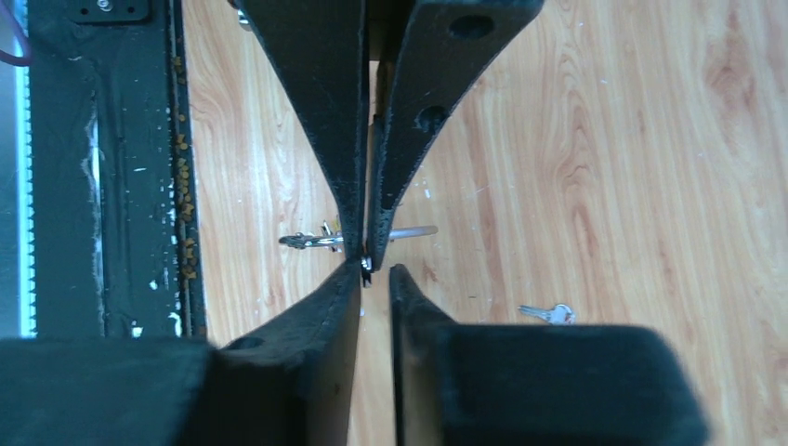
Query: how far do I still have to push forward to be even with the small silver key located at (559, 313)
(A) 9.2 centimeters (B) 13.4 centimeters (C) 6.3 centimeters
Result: (A) 9.2 centimeters
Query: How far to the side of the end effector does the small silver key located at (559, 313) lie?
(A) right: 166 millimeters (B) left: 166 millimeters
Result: (A) right: 166 millimeters
